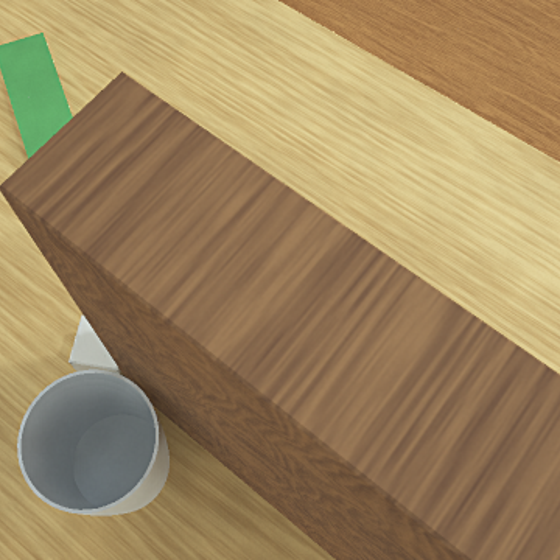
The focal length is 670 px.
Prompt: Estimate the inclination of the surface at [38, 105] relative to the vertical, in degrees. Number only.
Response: 90

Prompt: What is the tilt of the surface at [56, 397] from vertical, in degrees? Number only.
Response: 1

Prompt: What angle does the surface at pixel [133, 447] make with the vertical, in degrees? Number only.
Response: 90

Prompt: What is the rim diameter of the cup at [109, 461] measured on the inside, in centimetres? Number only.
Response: 5

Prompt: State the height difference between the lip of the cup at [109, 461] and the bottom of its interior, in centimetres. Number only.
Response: 7

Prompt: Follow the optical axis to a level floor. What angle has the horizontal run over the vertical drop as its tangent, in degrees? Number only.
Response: 22

